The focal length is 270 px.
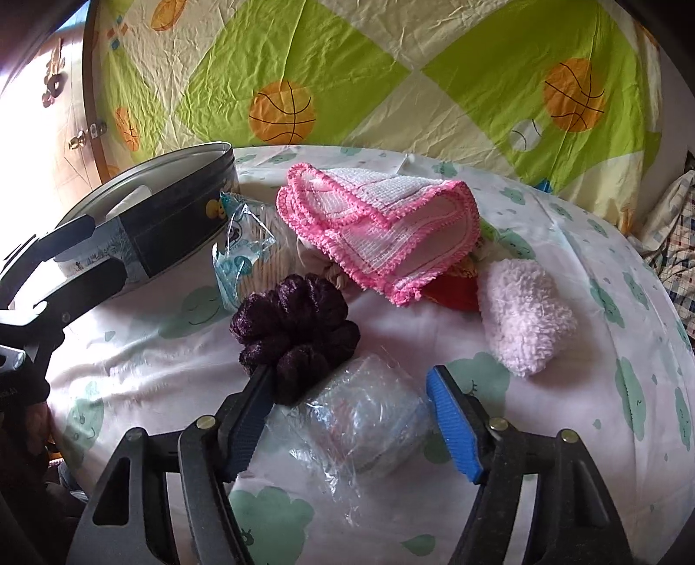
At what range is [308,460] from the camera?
98 mm

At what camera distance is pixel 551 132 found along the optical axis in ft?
0.980

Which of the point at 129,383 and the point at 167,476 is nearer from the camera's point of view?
the point at 167,476

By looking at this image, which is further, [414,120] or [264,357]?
[414,120]

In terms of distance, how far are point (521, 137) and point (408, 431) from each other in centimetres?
50.0

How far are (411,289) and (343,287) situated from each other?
62mm

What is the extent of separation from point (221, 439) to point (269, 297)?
0.231ft

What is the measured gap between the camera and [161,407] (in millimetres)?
111

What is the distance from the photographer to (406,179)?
143mm

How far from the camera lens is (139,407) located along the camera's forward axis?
10.8 centimetres

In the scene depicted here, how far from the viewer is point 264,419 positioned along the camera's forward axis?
0.299 ft

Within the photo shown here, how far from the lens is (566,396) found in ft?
0.377

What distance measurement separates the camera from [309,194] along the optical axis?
144 mm

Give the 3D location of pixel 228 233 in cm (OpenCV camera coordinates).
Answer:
(-8.5, -4.6, 16.8)

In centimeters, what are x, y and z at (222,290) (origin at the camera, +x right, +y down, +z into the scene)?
(-7.7, -0.5, 14.8)

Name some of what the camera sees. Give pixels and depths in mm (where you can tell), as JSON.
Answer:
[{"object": "blue-printed packet", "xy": [243, 252], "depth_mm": 155}, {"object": "fluffy pale pink roll", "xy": [526, 322], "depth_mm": 115}, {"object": "pink-edged cloth", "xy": [382, 226], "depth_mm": 125}, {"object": "clear plastic packet", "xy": [365, 417]}, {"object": "purple scrunchie", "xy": [296, 326], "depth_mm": 119}]

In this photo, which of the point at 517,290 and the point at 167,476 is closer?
the point at 167,476

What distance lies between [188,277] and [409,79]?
1.444ft
